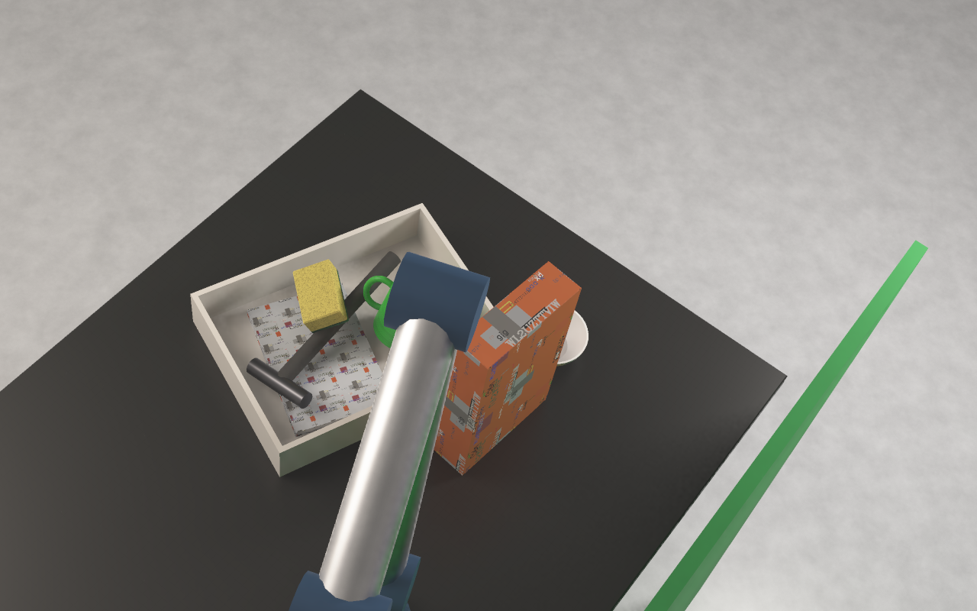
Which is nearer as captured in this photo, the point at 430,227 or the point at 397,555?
the point at 397,555

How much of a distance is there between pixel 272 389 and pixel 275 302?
15.0 cm

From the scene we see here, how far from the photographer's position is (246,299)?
2.107 metres

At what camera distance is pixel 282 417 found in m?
2.013

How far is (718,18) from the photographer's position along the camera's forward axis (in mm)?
3795

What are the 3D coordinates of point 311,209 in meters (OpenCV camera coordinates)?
(-0.293, -0.158, 2.235)

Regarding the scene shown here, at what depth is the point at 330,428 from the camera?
6.340 ft

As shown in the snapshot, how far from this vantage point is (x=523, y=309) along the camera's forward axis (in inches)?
71.05

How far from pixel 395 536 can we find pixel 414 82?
2366 mm

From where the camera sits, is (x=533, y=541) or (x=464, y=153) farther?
(x=464, y=153)

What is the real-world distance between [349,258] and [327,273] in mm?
142

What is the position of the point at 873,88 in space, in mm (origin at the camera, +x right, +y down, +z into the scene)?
(1058, -597, 3719)

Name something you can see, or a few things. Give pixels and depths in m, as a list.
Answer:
- sponge (320, 296): 2.022 m
- box (506, 366): 1.804 m

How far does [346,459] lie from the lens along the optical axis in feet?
6.533

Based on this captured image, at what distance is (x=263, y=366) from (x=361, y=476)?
2.520 ft

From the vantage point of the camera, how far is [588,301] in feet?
7.227

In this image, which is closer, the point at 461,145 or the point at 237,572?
the point at 237,572

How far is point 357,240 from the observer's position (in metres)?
2.144
